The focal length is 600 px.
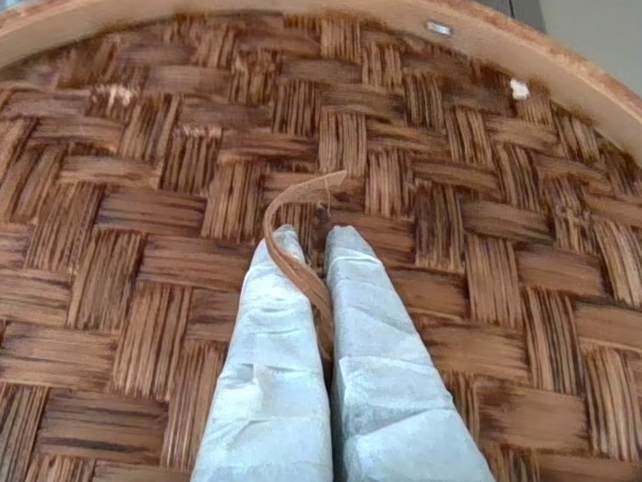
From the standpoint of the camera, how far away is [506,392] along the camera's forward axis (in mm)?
142

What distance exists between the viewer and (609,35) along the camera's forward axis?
0.44 meters

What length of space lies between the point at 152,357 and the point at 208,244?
33 mm

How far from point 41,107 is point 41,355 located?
3.06 inches

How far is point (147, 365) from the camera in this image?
0.13 m

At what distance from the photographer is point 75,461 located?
0.398 ft

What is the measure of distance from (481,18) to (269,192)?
9.5 cm

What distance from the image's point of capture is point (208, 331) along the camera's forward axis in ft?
0.45

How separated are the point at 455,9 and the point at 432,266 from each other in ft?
0.30

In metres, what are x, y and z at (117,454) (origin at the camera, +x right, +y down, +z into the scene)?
(-0.044, 0.046, 0.123)

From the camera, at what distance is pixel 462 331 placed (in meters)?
0.15

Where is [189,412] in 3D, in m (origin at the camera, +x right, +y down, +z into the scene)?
(-0.029, 0.038, 0.129)

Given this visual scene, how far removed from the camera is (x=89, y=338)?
13.4cm

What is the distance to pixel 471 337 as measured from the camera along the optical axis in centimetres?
14.9
